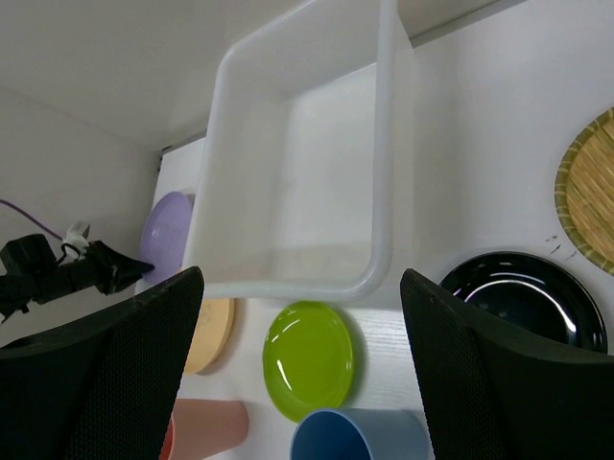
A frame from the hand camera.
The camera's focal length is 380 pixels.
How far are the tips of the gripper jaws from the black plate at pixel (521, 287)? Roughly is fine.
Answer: 28 cm
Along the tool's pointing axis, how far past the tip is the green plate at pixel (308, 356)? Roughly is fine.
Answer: 10 cm
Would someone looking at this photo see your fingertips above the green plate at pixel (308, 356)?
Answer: Yes
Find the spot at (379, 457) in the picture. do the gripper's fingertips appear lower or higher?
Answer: Higher
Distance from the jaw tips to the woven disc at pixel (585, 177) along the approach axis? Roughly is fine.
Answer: 17 cm
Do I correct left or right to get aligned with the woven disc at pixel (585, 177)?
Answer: Right
